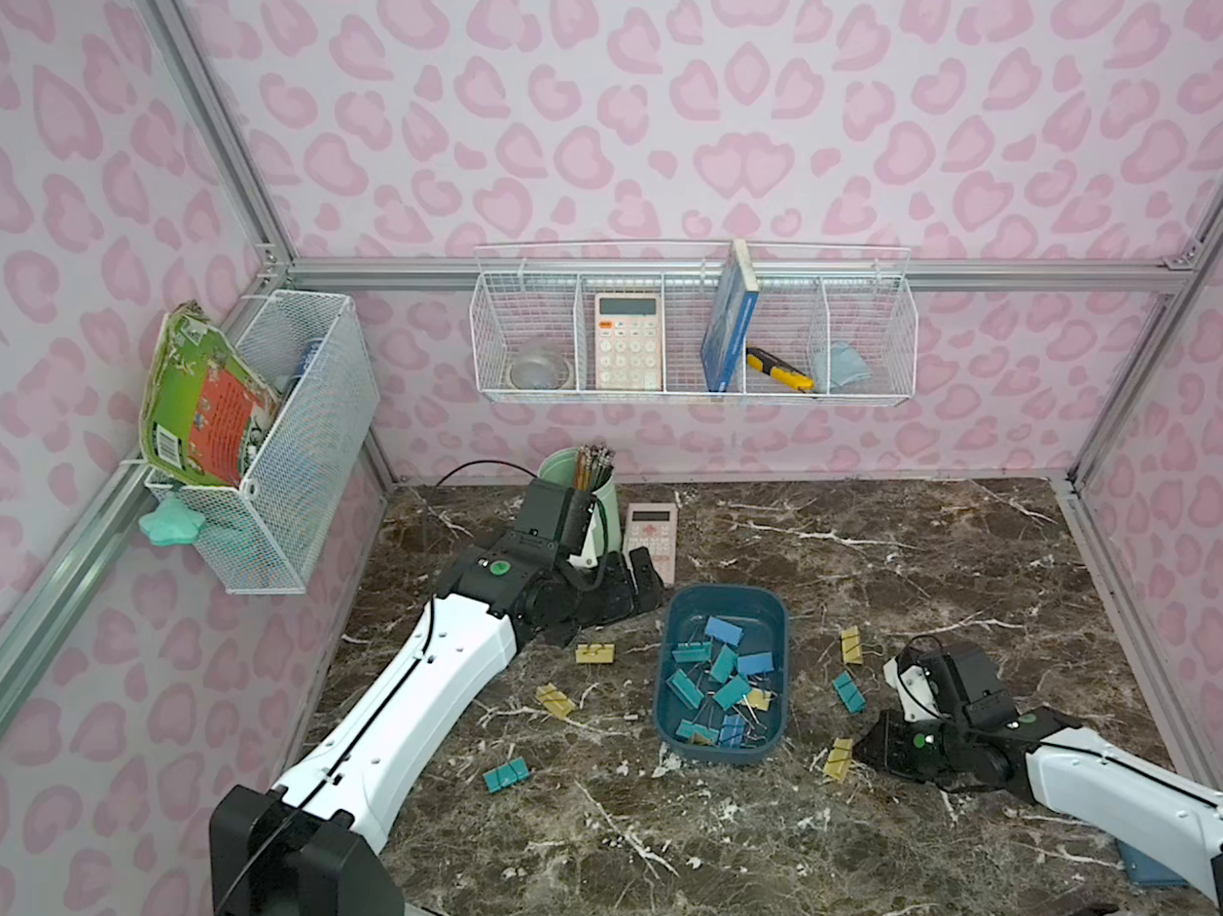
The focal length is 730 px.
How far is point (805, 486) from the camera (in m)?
1.225
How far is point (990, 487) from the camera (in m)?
1.222
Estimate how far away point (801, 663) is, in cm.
101.1
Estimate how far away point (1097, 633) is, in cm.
103.9
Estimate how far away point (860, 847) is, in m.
0.853
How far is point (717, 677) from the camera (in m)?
0.977
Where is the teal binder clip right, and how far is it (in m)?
(854, 698), 0.959 m
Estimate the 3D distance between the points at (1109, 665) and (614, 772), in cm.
68.8
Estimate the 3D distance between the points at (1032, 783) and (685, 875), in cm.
40.8
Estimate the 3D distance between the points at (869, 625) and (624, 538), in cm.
39.3
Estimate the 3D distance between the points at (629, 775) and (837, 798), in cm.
25.7
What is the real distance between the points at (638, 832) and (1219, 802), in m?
0.588
